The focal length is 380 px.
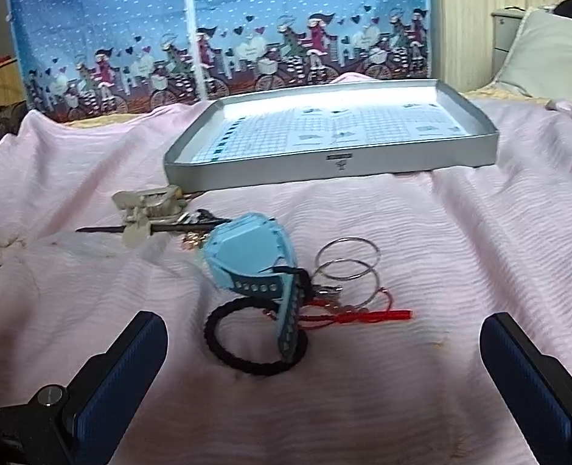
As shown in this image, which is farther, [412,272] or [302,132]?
[302,132]

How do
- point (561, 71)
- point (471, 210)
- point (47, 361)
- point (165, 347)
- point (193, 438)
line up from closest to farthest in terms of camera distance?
point (165, 347) → point (193, 438) → point (47, 361) → point (471, 210) → point (561, 71)

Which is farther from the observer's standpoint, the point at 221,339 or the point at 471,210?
the point at 471,210

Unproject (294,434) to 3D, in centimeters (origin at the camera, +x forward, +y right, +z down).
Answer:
(14.1, 0.2, 8.5)

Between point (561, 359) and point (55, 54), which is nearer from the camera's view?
point (561, 359)

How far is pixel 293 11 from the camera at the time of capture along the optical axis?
1.00 m

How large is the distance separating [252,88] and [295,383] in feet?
3.69

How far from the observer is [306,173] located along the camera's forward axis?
0.35m

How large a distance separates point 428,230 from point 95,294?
0.777 ft

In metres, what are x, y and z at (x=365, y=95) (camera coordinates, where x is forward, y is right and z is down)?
(0.536, 0.119, -0.208)

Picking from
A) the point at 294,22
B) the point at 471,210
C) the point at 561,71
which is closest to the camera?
the point at 471,210

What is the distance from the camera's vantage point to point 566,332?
0.474 ft

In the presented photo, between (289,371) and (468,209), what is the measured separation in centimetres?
18.8

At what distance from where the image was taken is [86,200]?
387 millimetres

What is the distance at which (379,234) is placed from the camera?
0.27 meters

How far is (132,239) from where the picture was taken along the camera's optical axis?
307 millimetres

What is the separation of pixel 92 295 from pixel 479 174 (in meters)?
0.33

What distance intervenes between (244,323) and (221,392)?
1.98 inches

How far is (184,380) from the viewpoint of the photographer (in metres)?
0.17

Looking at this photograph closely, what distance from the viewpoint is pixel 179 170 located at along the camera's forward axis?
14.43 inches

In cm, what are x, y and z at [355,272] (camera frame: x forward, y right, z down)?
(24.0, 4.5, 2.7)

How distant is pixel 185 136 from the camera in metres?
0.45

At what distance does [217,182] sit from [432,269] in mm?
227
